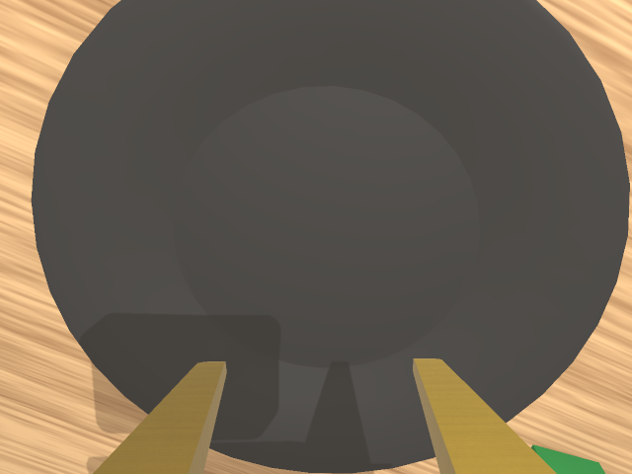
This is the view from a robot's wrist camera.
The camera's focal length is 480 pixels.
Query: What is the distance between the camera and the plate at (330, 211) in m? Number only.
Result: 0.190
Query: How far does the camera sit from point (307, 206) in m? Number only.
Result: 0.190
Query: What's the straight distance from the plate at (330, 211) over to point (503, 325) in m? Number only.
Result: 0.087
